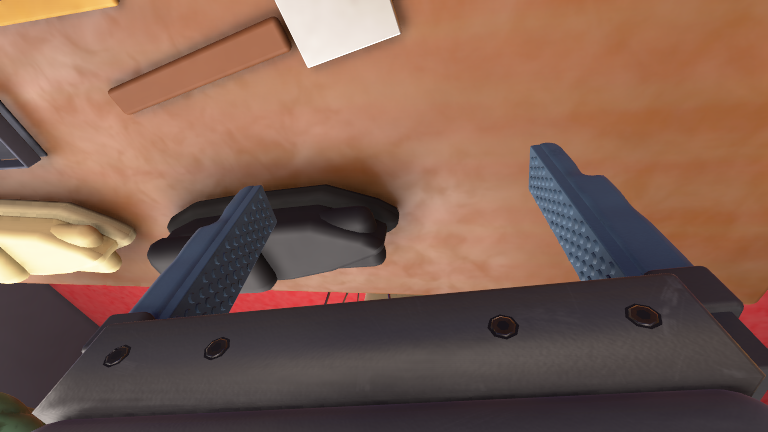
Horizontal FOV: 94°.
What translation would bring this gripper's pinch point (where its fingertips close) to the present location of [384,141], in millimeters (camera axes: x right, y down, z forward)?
(-3, -55, 174)

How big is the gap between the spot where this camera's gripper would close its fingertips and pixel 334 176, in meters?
0.218

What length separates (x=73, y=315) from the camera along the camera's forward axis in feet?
8.031

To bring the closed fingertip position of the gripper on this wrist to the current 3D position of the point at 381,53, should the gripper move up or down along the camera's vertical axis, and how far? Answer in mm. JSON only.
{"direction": "up", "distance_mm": 113}

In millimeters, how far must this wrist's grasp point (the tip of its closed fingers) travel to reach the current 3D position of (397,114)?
172

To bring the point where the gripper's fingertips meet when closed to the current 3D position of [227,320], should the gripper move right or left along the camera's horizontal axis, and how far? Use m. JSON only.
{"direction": "left", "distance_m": 0.034}

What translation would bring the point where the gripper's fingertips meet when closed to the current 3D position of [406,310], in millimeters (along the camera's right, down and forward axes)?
(0, 29, -88)

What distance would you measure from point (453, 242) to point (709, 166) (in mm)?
228

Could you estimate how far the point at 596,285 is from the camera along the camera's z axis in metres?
0.061

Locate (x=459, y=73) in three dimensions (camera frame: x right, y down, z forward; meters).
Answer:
(0.058, -0.110, 0.277)

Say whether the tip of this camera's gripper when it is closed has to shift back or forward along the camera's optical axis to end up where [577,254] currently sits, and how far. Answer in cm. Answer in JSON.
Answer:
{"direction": "back", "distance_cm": 4.8}

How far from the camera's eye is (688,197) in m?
0.317

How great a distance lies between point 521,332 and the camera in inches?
2.21

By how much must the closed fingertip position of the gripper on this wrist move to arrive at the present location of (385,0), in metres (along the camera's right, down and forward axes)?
(-0.003, -0.135, 0.092)

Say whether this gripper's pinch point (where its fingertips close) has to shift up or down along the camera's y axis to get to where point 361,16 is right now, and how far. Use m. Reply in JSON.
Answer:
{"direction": "up", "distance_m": 0.129}

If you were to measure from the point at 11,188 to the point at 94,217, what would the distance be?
118 millimetres

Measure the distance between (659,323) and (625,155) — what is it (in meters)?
0.303

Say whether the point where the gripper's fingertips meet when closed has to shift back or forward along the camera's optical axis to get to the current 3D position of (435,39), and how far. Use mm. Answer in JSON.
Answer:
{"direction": "forward", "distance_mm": 111}

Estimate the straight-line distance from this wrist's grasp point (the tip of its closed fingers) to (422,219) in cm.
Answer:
23.4

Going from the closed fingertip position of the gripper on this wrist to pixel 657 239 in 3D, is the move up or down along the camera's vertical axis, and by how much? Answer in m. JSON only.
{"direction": "down", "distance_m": 0.018}
